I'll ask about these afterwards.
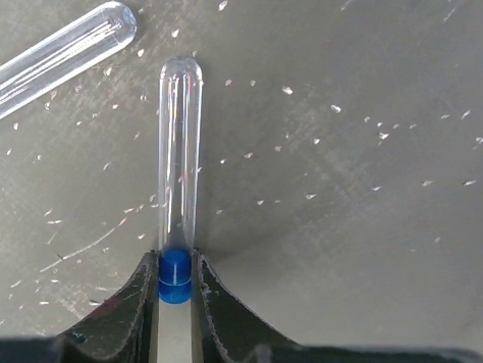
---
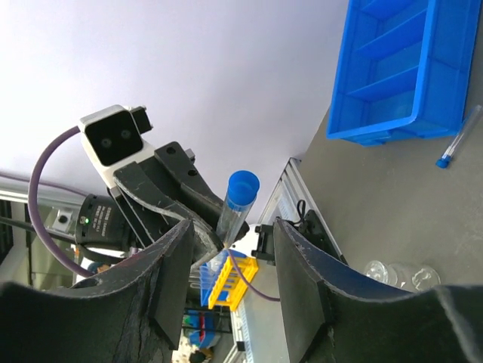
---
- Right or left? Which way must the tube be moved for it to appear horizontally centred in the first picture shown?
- right
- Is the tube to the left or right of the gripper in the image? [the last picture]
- right
